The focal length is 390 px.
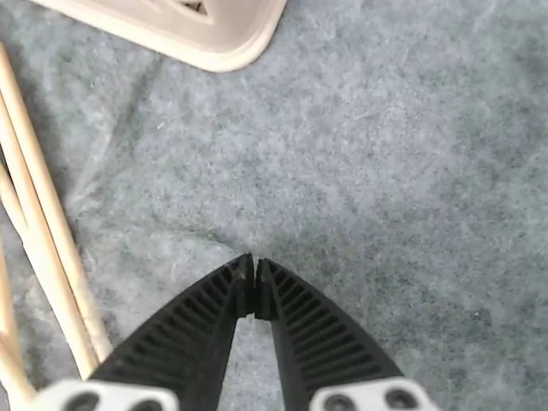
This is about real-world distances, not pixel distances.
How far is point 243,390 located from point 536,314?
0.101 metres

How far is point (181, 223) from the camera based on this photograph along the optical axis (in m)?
0.138

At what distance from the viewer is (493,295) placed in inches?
5.09

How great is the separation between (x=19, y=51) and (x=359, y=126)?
0.432 ft

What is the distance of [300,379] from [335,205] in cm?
6.7

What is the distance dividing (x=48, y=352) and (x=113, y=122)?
86 millimetres

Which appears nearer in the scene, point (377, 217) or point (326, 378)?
point (326, 378)

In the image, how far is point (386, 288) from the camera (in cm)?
13.2

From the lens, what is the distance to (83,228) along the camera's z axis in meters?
0.139

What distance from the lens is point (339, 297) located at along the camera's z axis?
0.133 metres

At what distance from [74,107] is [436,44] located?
0.133 m

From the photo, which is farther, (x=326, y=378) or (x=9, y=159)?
(x=9, y=159)

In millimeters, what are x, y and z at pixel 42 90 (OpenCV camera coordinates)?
(-90, -43, 145)

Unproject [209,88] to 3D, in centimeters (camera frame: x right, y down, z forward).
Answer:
(-2.7, -4.3, 14.1)

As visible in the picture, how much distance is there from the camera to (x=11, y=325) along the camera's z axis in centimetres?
13.3

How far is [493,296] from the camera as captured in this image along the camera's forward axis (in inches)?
5.09

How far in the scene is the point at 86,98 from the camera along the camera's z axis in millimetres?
143

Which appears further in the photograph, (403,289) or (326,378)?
(403,289)

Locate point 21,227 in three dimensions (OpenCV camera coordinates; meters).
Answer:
(-0.094, 0.007, 0.139)

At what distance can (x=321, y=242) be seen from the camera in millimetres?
135

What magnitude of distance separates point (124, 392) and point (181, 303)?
1.18 inches
